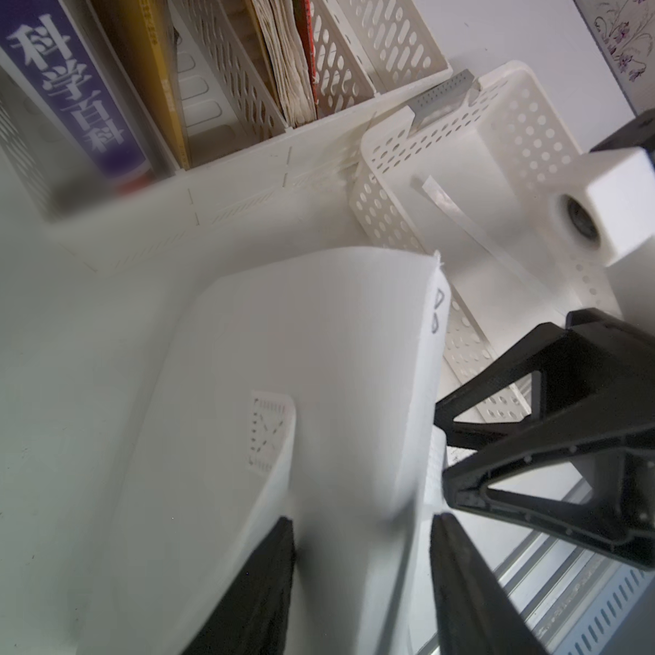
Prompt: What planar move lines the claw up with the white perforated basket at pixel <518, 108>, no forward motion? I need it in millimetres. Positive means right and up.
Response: (157, 102)

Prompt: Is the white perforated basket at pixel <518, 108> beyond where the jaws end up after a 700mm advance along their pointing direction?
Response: Nope

